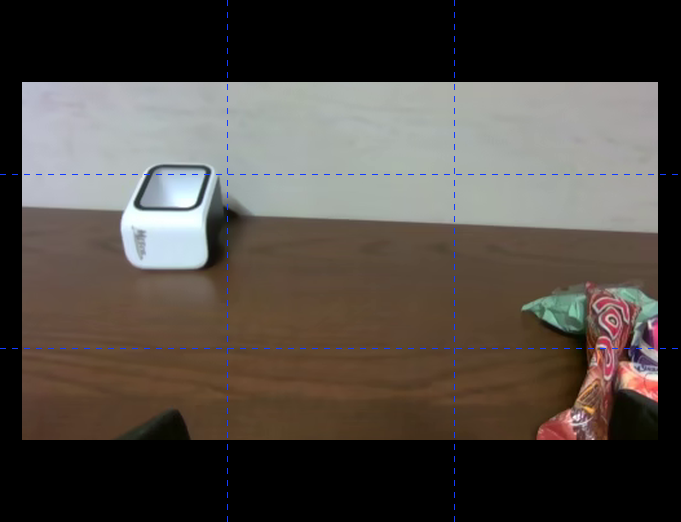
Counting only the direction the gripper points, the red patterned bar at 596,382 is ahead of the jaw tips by 18 centimeters.
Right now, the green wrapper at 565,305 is 34 centimeters from the gripper tips.
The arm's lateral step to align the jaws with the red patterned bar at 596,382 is 15 centimeters right.
